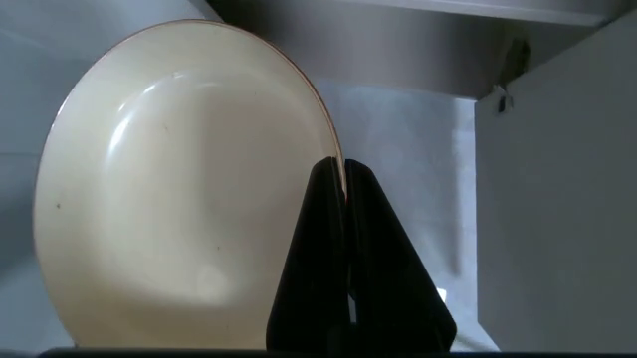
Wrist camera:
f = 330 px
- What's the z-distance of the spot at 593,130 from the camera?
- Around 31.0 cm.
- depth check: the spot at 619,92 vs the spot at 461,141, which is farther
- The spot at 461,141.
- Which one's nearer, the spot at 633,145 or the spot at 491,99?
- The spot at 633,145.
- The spot at 588,34 is how far from the camera?
- Around 31.2 cm.
- From the camera, how far is the spot at 19,137?
- Around 60.9 cm.
- If you measured straight from the spot at 461,141 to the spot at 633,145 with a ruler, what would you get?
- Around 43.4 cm.
